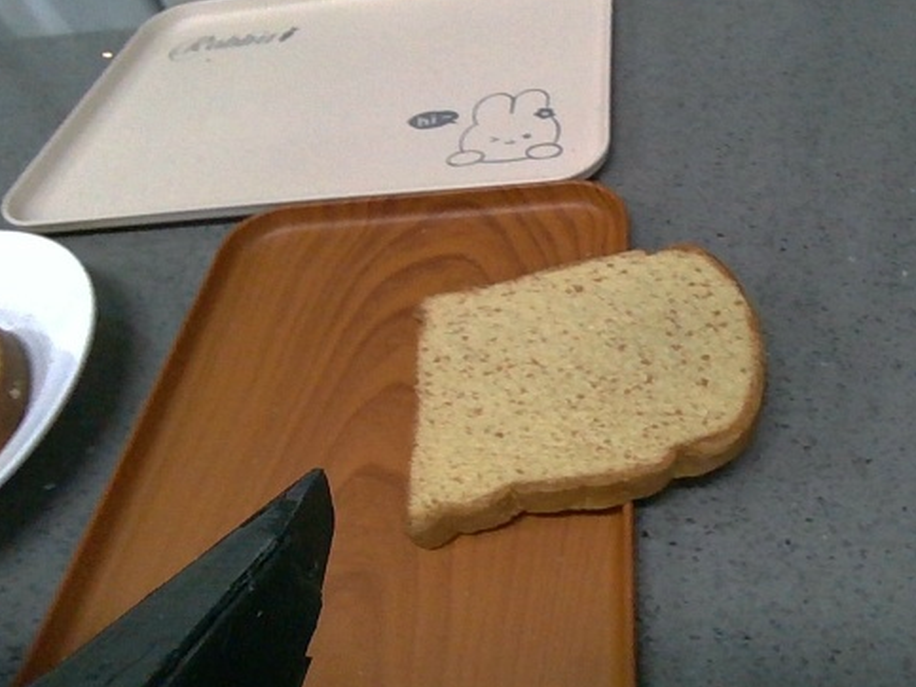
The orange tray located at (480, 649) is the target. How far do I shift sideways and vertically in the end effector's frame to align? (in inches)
You'd move 1.5 inches left and 6.2 inches down.
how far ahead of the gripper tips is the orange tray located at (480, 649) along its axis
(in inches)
3.5 inches in the pointing direction.
